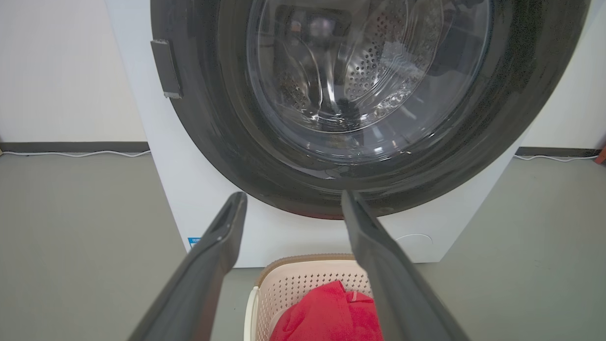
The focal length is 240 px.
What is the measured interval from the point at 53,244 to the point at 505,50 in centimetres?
109.8

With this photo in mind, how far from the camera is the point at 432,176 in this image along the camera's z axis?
1.353ft

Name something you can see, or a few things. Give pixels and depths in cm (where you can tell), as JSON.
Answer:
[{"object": "white cable", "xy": [77, 156]}, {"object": "basket", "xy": [299, 288], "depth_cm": 50.0}]

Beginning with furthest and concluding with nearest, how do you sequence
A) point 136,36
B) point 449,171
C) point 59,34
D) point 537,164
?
point 537,164 > point 59,34 > point 449,171 > point 136,36

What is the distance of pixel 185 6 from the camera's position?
0.274 m

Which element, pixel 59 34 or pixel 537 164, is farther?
pixel 537 164

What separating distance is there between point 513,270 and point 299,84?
789 mm

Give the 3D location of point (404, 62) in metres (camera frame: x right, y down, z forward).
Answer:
(0.153, -0.163, 0.370)

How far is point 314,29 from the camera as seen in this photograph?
339mm

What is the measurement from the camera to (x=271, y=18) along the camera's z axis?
0.317m

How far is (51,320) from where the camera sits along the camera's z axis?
0.484 metres

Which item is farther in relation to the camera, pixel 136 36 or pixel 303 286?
pixel 303 286

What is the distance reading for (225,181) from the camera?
1.444 feet

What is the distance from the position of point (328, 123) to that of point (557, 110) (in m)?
1.381

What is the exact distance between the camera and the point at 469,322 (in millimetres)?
540

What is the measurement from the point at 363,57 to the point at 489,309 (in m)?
0.659

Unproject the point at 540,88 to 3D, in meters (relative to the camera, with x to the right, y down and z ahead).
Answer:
(0.323, -0.112, 0.325)

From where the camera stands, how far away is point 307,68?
371 mm
